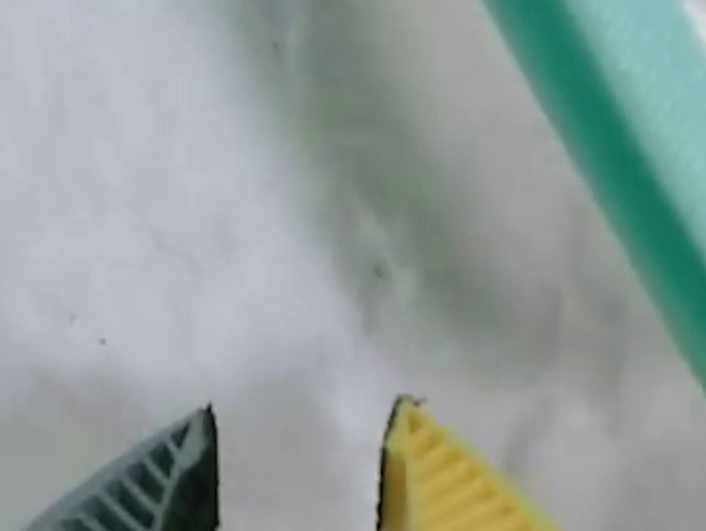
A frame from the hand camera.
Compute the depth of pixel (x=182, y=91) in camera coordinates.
About 14.4 centimeters from the camera.
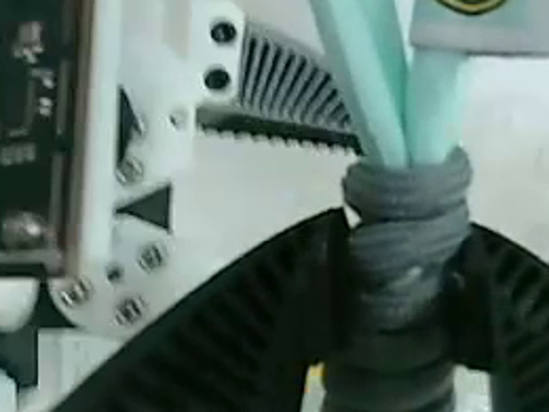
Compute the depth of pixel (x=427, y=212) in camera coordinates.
About 12.9 centimeters from the camera.
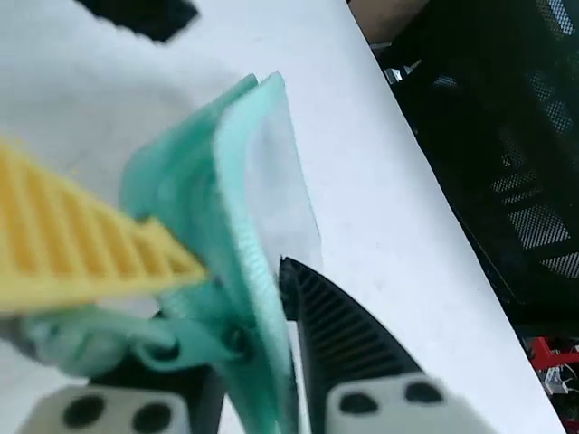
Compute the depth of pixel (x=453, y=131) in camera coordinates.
About 57.1 centimeters from the camera.
